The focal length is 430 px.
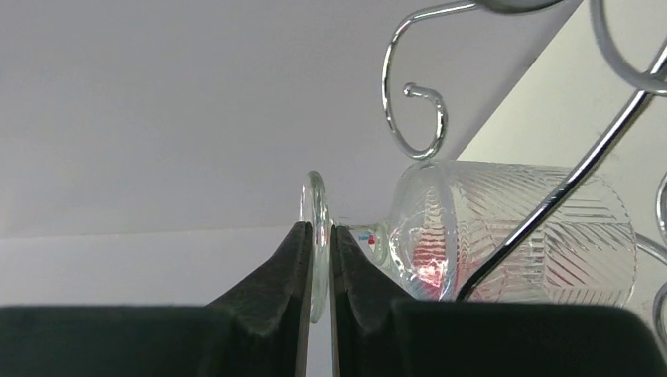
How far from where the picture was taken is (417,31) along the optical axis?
21.77 inches

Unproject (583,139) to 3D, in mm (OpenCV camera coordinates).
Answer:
(303, -60, 521)

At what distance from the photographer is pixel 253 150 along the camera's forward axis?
74.9 cm

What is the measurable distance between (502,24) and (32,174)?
78.4 centimetres

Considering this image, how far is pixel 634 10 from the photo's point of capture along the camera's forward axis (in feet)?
1.468

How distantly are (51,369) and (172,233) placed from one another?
1018 mm

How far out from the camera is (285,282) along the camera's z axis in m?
0.092

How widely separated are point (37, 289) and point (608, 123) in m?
1.047

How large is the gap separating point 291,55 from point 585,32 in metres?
0.365

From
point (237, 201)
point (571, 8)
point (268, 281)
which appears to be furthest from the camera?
point (237, 201)

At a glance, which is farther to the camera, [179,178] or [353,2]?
[179,178]

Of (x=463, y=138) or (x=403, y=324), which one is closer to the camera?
(x=403, y=324)

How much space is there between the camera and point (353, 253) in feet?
0.365

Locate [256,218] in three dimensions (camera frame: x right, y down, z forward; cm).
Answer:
(-17.6, 6.9, 98.9)

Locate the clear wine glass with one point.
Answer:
[481,212]

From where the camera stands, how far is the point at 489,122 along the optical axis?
0.724m

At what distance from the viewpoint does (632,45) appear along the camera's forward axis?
45.0 cm

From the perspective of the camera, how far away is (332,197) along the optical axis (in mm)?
941
